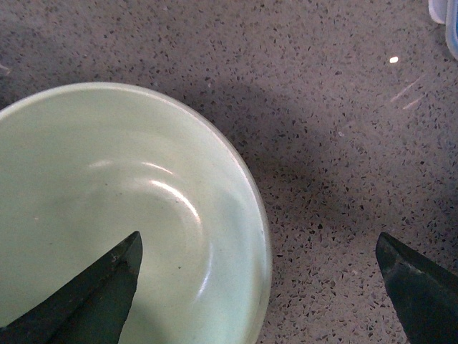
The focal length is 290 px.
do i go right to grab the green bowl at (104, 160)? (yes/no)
No.
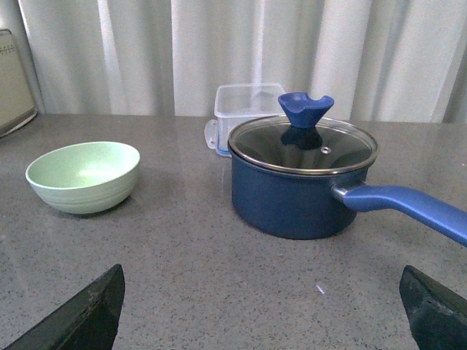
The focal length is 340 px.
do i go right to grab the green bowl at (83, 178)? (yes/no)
No.
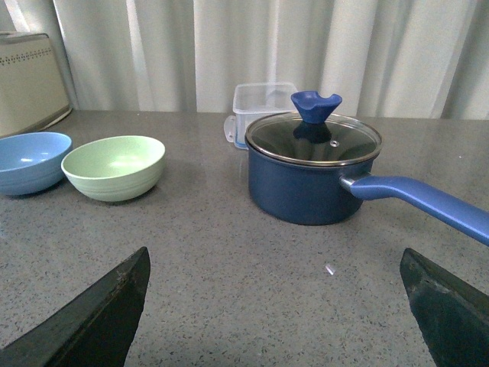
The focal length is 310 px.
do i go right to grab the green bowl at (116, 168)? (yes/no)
No.
